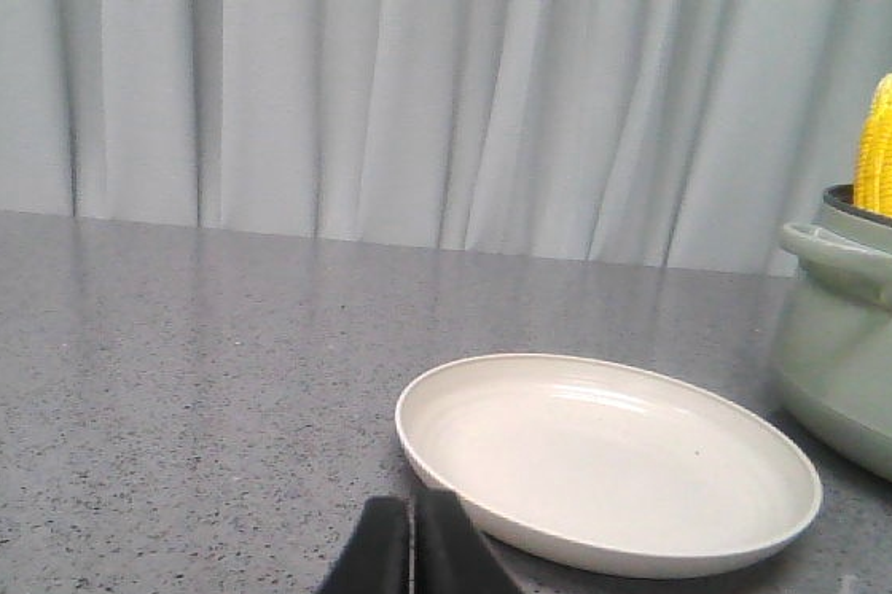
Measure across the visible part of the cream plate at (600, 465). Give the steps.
Physical size ≈ 18.4 cm
Opposite edges: (397, 425), (818, 509)
Size in the image = √((818 - 397)² + (509 - 425)²) = 429 px
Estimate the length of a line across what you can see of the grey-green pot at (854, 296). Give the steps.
Physical size ≈ 12.8 cm
Opposite edges: (854, 207), (854, 459)
Size in the image = 459 - 207 = 252 px
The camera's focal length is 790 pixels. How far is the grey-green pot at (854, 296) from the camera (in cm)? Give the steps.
Depth = focal length × physical size / size in the image = 790 × 12.8 / 252 = 40.1 cm
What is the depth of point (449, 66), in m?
0.770
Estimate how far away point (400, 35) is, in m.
0.742
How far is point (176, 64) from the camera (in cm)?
75.7
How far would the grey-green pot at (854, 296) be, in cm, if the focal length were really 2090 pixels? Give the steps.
Depth = focal length × physical size / size in the image = 2090 × 12.8 / 252 = 106.2 cm
